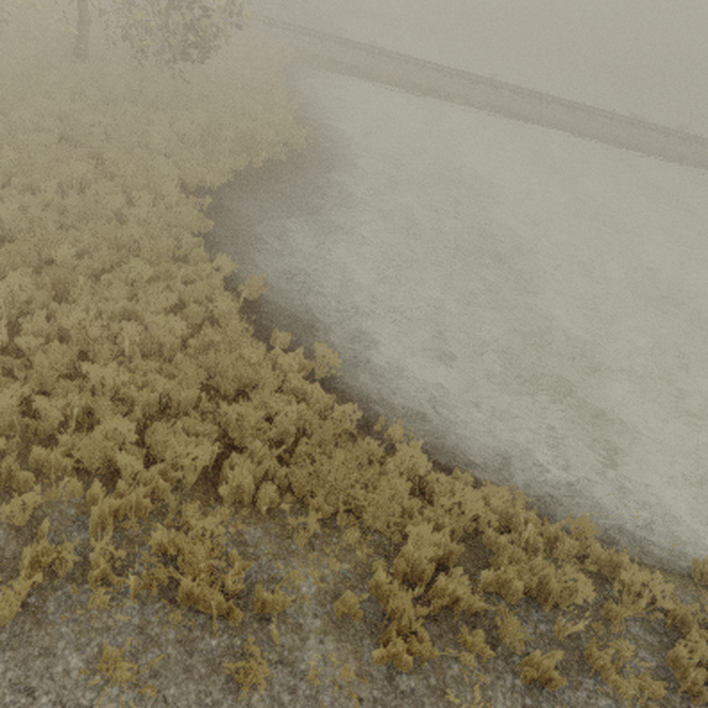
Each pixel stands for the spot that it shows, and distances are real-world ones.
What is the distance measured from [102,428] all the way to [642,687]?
260 inches

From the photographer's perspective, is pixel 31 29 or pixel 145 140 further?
pixel 31 29

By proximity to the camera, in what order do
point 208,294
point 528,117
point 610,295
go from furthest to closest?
1. point 528,117
2. point 610,295
3. point 208,294

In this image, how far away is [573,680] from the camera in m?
6.68

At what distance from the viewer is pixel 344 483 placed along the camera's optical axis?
23.9ft

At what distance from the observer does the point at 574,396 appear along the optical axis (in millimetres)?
11892

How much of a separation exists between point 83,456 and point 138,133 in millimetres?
10288

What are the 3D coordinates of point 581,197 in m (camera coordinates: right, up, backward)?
(8.81, 6.28, -23.59)

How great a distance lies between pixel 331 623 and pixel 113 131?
1251cm

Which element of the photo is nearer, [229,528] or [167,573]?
[167,573]

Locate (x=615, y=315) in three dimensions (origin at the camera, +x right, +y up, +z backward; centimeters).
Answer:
(651, 105, -1551)

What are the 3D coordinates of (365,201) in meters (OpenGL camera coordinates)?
(0.25, 4.35, -16.04)

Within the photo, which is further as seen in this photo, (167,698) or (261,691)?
(261,691)

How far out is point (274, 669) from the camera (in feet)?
18.4

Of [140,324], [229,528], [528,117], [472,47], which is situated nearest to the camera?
[229,528]

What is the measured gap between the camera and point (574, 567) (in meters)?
7.28

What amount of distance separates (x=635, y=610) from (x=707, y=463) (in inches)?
207

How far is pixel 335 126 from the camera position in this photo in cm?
2072

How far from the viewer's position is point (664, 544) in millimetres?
9248

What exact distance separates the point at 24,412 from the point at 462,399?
23.0ft

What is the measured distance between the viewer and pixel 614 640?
7.13 m
